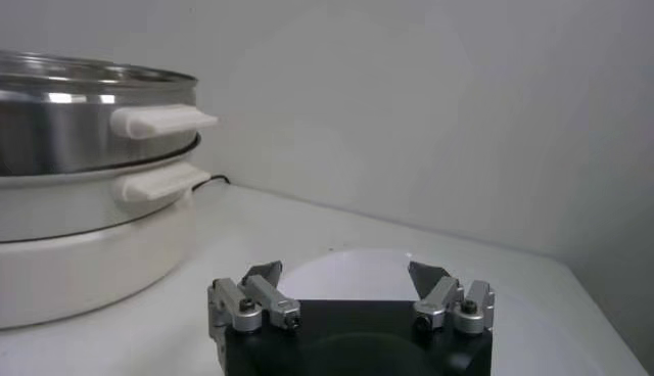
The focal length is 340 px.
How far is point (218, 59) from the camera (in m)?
0.635
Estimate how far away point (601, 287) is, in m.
0.546
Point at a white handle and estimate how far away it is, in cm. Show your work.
Position in the image: (139, 123)
Opposite edges: (110, 124), (216, 118)
Size in the image = sqrt((216 - 110)^2 + (124 - 118)^2) = 106 px
Real size: about 9.2 cm
Depth = focal length * real size / size in the image = 340 * 9.2 / 106 = 29.5 cm
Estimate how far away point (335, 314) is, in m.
0.159
